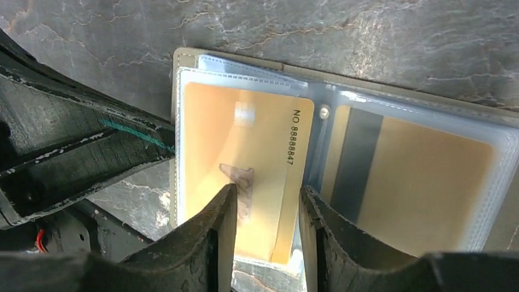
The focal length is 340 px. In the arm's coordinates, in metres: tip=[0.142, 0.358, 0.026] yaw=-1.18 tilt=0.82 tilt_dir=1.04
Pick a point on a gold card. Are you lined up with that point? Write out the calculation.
Gold card: at (245, 136)
Spot straight below the gripper: (271, 190)
Offset right in the picture ≈ -0.012 m
Offset up in the picture ≈ 0.024 m
Picture right, in the arm's axes = (cos(yaw), sin(yaw)) = (cos(-1.18), sin(-1.18)) = (0.381, -0.925)
Picture up, in the arm's axes = (-sin(yaw), cos(yaw)) = (0.925, 0.381)
Move = offset right · picture right + offset up · picture up = -0.012 · (0.381, -0.925) + 0.024 · (0.925, 0.381) = (0.018, 0.020) m
New position = tip + move = (0.142, 0.358) + (0.018, 0.020) = (0.160, 0.378) m
Length of the move = √(0.018² + 0.020²) = 0.027 m
Lined up (within 0.02 m)? 0.027 ≥ 0.02, so no
